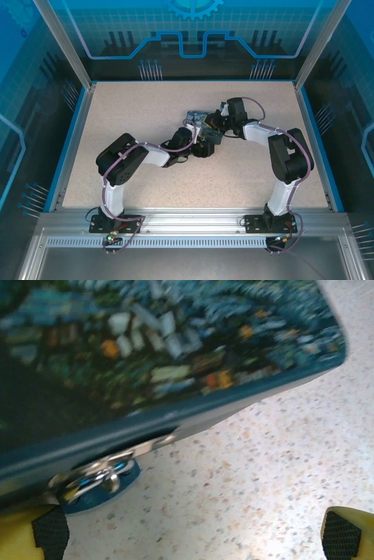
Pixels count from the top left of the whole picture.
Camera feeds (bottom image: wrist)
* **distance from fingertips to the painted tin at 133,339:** 2.4 inches
